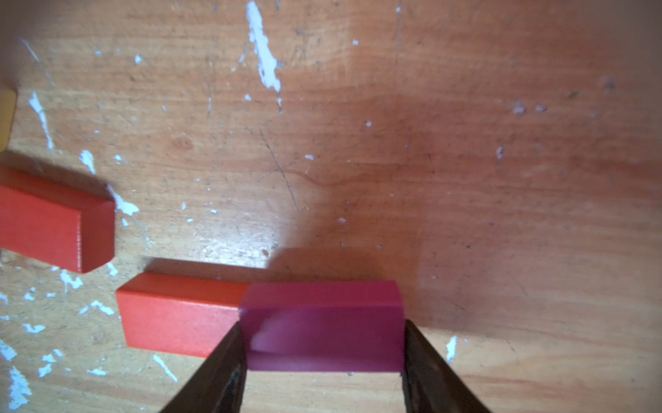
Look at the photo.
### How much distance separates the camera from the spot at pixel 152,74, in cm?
9.2

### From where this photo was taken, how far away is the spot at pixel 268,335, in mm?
87

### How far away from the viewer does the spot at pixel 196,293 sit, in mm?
100

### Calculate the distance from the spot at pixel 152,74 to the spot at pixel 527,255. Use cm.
16.2

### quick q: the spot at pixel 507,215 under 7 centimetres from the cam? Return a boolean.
false

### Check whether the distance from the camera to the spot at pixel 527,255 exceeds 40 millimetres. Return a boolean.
true

